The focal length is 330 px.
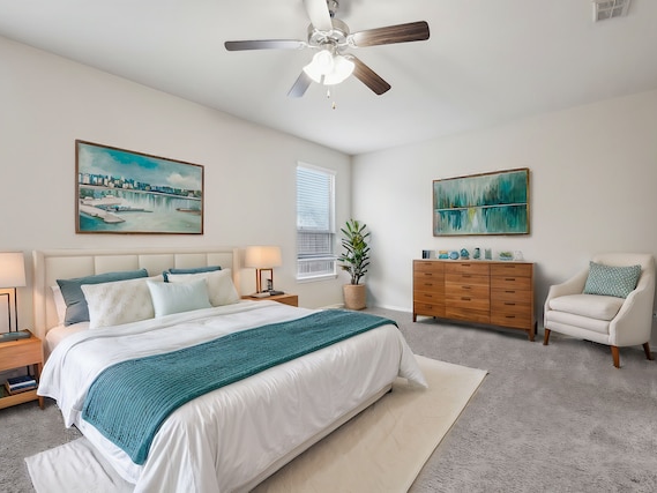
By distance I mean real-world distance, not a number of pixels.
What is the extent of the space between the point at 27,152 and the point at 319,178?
3.65m

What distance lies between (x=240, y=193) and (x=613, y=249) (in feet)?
14.9

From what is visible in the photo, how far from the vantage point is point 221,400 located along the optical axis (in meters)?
1.45

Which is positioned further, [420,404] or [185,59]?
[185,59]

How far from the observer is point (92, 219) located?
313cm

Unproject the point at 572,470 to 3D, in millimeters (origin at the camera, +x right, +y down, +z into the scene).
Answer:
(1279, 1175, 1704)

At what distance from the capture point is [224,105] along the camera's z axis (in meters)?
3.91

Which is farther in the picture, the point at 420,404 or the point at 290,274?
the point at 290,274

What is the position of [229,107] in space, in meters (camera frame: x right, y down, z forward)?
(-1.17, -1.64, 3.98)

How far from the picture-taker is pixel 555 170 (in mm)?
4103

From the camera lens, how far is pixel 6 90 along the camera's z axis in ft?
8.84

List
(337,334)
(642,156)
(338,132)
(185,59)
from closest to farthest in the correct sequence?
(337,334), (185,59), (642,156), (338,132)

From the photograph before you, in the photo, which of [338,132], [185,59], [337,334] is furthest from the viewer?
[338,132]

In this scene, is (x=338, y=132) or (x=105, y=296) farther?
(x=338, y=132)

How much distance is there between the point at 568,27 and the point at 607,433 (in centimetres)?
283

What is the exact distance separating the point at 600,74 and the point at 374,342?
3.37 meters

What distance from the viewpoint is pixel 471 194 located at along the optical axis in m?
4.75

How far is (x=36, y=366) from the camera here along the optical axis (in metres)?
2.55

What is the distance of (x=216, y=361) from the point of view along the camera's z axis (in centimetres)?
178

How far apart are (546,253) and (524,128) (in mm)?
1656

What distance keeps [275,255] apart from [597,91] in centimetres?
404

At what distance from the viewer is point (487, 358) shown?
3.37 meters

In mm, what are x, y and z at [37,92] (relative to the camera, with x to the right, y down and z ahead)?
(-2392, -1265, 2828)
